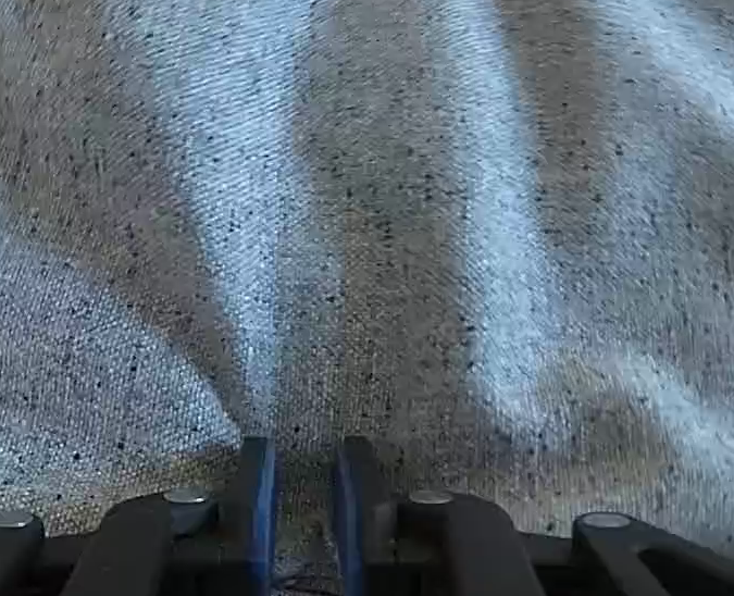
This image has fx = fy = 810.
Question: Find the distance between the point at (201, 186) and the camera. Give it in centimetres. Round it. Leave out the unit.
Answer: 17

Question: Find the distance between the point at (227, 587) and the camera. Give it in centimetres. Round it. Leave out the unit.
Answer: 9

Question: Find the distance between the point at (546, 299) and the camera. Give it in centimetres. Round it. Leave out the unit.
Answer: 18

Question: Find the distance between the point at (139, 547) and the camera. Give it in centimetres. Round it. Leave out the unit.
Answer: 9

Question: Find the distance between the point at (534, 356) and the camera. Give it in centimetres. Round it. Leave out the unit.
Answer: 17

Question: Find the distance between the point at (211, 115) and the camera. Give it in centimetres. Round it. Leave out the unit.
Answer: 17

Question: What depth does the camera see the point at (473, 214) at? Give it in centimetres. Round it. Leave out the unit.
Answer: 18

